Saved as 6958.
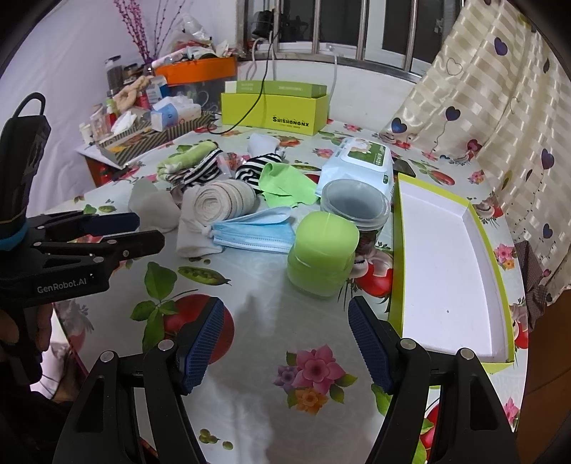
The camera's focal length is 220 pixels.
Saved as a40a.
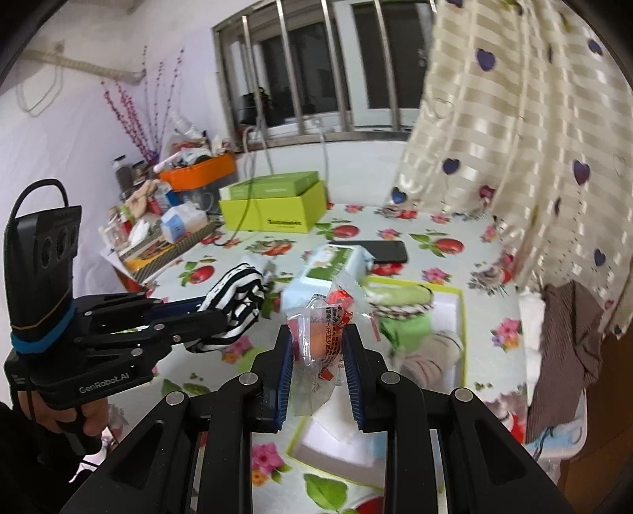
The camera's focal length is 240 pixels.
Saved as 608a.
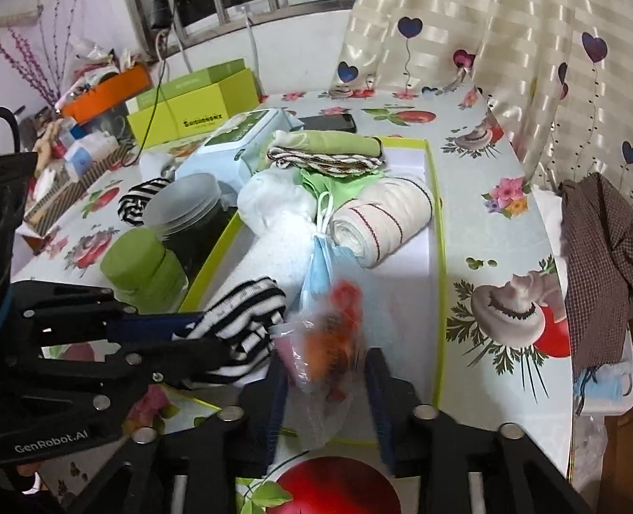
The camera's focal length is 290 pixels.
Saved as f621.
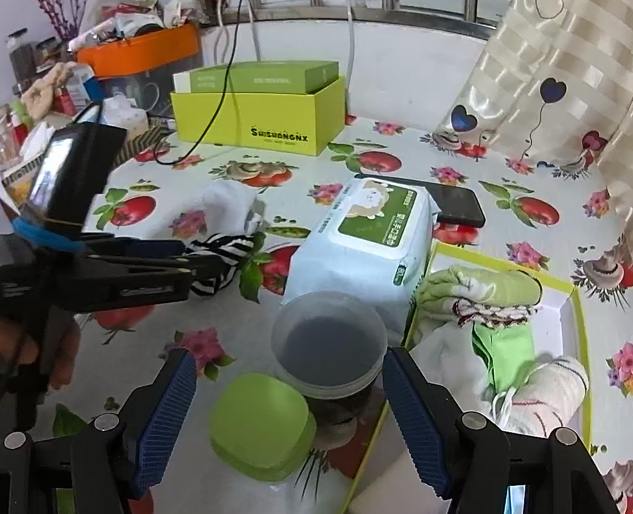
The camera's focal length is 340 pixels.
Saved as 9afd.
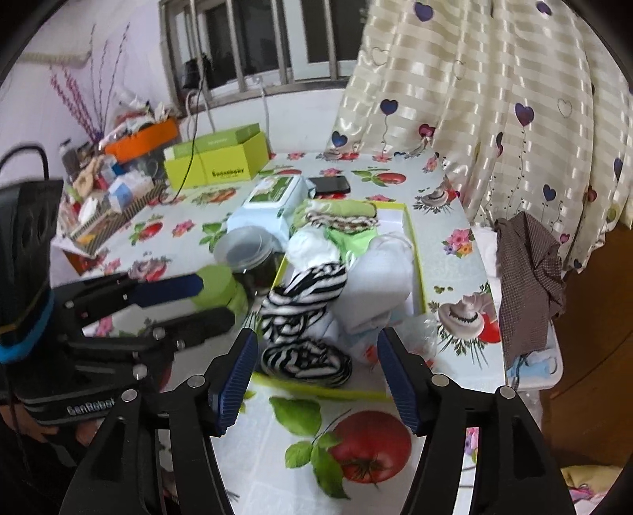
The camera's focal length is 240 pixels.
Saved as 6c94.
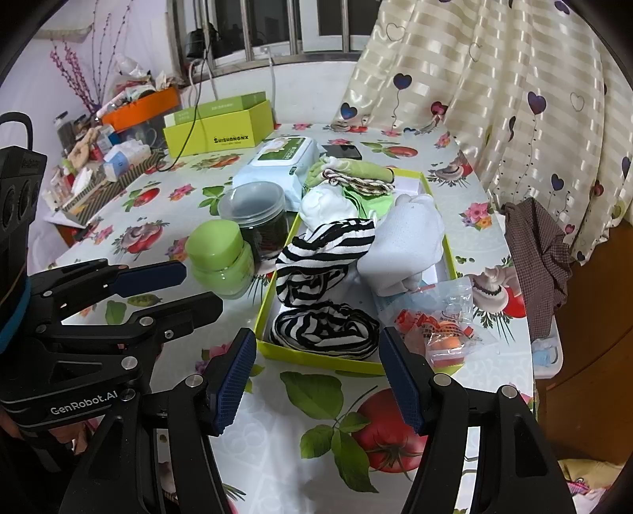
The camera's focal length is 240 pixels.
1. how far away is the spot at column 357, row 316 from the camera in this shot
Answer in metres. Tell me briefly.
Roughly 0.169 m from the viewpoint.
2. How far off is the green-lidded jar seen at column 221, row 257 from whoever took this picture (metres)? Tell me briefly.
Depth: 0.186 m.
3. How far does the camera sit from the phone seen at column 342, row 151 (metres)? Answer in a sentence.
I'd estimate 0.432 m.
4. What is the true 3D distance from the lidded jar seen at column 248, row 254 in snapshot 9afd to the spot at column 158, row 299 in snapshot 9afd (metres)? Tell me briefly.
About 0.122 m apart.
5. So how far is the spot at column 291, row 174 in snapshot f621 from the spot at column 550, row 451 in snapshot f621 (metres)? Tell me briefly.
Roughly 0.428 m.
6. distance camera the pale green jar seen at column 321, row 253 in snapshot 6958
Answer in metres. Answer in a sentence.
The depth is 0.152 m.
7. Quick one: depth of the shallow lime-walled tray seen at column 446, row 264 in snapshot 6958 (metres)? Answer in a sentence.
The shallow lime-walled tray seen at column 446, row 264 in snapshot 6958 sits about 0.222 m away.
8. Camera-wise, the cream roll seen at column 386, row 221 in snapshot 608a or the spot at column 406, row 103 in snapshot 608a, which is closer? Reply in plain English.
Going with the cream roll seen at column 386, row 221 in snapshot 608a.
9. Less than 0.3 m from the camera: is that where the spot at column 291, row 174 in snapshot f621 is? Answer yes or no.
no
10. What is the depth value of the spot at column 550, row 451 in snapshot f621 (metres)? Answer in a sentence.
The depth is 0.065 m.
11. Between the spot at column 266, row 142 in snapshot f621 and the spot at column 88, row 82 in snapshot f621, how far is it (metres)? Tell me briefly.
About 0.484 m apart.
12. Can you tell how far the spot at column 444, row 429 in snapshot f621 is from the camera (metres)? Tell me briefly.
0.075 m or so.
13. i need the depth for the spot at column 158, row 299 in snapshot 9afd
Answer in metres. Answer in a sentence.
It's about 0.151 m away.
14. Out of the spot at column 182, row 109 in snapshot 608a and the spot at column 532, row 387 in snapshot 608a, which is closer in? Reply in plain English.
The spot at column 532, row 387 in snapshot 608a, by the look of it.
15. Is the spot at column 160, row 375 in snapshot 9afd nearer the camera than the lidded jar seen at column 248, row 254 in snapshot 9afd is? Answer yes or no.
yes
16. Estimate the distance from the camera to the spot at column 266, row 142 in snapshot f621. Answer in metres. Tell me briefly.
Somewhere near 0.505 m.
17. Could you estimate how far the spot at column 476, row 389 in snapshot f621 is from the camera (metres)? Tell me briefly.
Close to 0.185 m.
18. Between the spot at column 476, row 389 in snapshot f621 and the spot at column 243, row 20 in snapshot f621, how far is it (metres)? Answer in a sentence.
I'd say 0.737 m.
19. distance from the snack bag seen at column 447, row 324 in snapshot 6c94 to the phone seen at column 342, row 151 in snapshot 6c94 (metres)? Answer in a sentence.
The distance is about 0.396 m.
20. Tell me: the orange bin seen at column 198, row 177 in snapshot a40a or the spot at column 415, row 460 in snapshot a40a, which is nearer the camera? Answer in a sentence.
The spot at column 415, row 460 in snapshot a40a is closer to the camera.
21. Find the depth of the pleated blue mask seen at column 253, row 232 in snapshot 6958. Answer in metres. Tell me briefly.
Around 0.210 m.
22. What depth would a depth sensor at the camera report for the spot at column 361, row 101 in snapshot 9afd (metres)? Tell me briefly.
Roughly 0.494 m.
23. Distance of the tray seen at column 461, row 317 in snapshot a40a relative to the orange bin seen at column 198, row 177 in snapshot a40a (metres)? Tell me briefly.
Best guess: 0.785 m.
